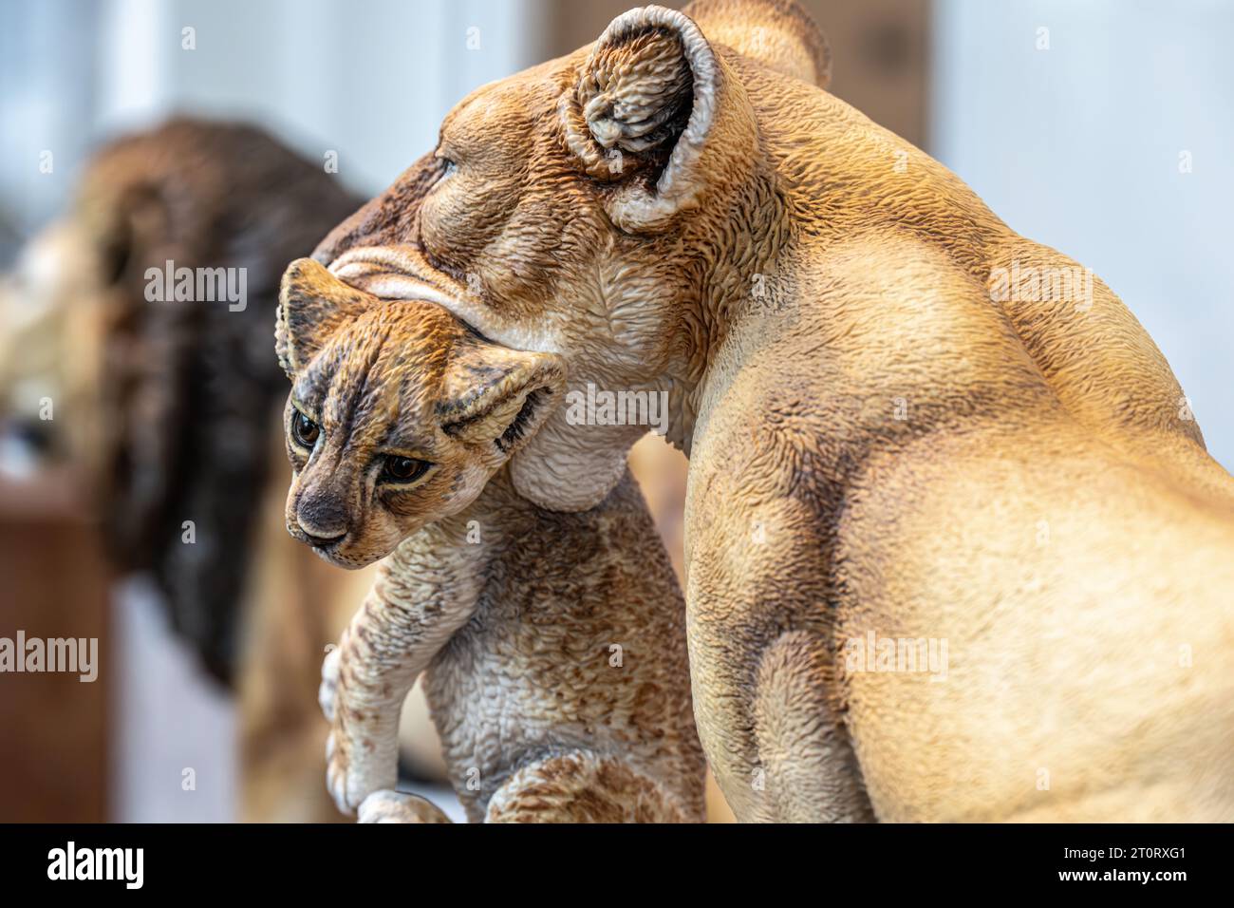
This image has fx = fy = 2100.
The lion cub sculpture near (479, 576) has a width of 2.1 inches.
